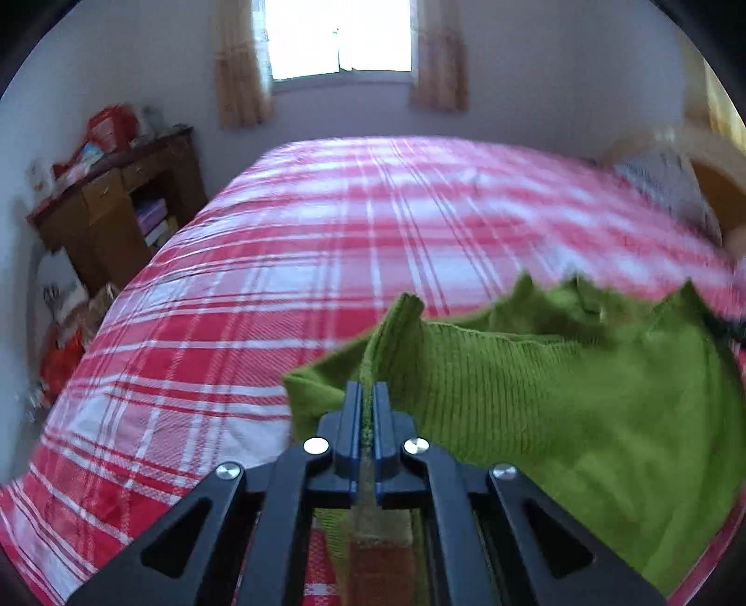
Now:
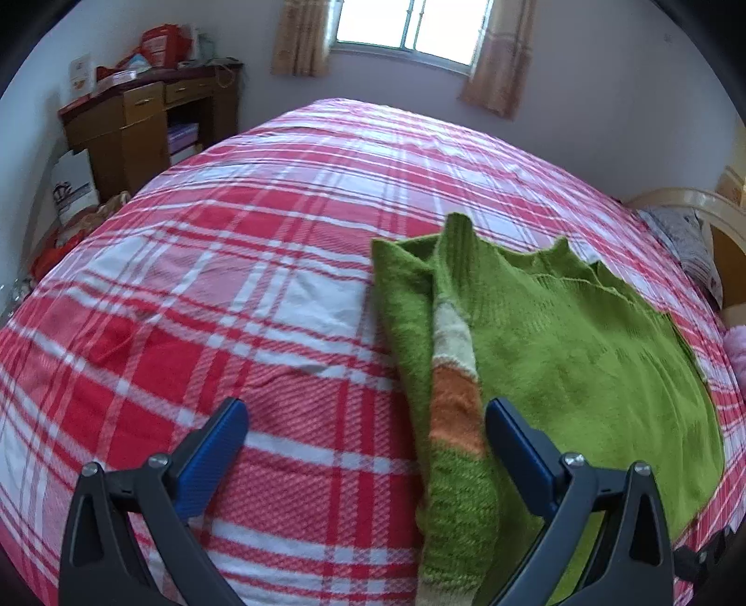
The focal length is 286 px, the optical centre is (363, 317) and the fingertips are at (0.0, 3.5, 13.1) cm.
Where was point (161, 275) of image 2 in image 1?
[125, 437]
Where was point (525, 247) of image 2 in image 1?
[483, 294]
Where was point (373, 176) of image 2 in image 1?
[305, 259]
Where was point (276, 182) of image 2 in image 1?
[208, 300]
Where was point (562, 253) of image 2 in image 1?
[526, 295]
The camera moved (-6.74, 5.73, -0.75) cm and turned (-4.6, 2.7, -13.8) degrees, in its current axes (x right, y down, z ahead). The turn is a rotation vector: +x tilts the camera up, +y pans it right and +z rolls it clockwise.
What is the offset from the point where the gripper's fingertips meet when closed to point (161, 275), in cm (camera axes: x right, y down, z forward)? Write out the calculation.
In image 1: (125, 437)
Lens distortion: too large to triangulate
Depth by eye ≈ 14.1 cm
Right of the camera ≈ -12.4 cm
Down from the camera ≈ -2.6 cm
Offset = (right, down, depth) - fingertips = (-12.4, -2.6, 14.1) - (0.0, 3.5, 13.1) = (-12.4, -6.1, 1.0) cm
Between the fingers? no
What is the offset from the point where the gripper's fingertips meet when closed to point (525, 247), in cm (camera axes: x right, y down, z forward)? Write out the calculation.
In image 1: (483, 294)
Lens distortion: too large to triangulate
Depth by eye ≈ 26.4 cm
Right of the camera ≈ 17.3 cm
Down from the camera ≈ -7.5 cm
Offset = (right, down, depth) - fingertips = (17.3, -7.5, 26.4) - (0.0, 3.5, 13.1) = (17.3, -11.0, 13.3) cm
Between the fingers? no
